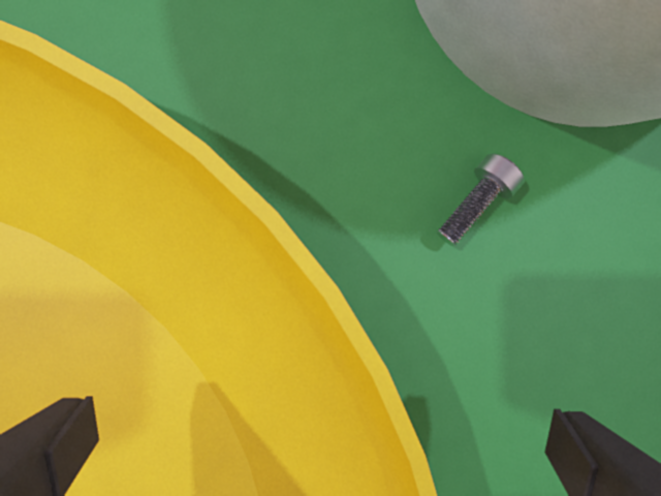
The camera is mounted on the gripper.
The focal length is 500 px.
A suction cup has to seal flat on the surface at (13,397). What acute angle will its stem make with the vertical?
Approx. 0 deg
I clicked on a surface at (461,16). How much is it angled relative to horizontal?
Approx. 84 deg
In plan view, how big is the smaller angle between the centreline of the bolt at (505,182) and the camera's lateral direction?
Approx. 49 deg
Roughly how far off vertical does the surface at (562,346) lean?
Approx. 90 deg
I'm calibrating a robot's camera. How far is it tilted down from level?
Approx. 87 deg
